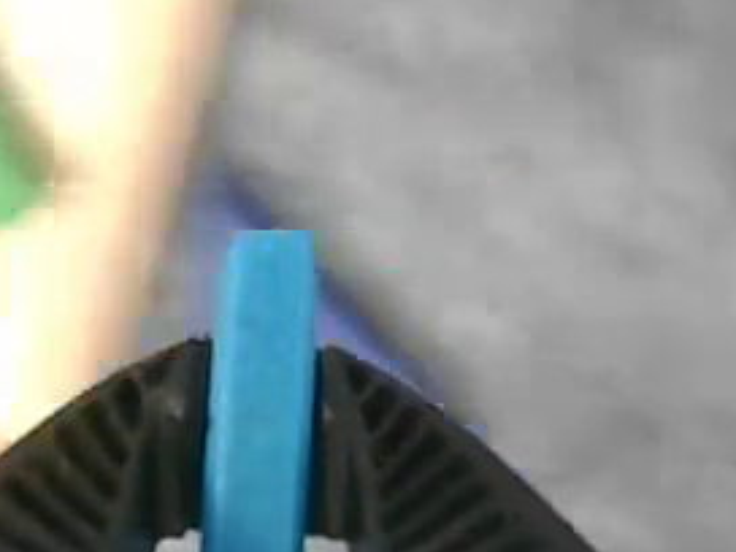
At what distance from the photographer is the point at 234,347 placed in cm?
11.5

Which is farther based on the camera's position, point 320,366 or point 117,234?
point 117,234

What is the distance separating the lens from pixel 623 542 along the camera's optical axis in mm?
222

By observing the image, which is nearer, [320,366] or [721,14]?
[320,366]

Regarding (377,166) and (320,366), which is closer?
(320,366)

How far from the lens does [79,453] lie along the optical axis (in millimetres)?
108

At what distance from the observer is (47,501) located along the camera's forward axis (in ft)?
0.33

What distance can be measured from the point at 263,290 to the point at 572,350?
0.324 feet

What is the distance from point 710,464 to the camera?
0.21 metres

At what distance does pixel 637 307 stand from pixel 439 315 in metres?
0.03

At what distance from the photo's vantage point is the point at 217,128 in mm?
183

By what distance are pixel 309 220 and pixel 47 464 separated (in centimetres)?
9.2

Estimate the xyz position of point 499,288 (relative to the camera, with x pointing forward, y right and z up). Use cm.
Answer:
(19.8, 2.1, -0.2)

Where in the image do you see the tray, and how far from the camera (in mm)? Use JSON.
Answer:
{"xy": [207, 23], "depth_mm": 170}

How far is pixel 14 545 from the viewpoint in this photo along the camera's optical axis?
9.7cm

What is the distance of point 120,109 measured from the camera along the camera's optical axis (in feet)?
0.58

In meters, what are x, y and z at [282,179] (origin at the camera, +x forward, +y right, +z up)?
(0.188, -0.013, 0.015)

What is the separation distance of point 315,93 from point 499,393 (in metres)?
0.06
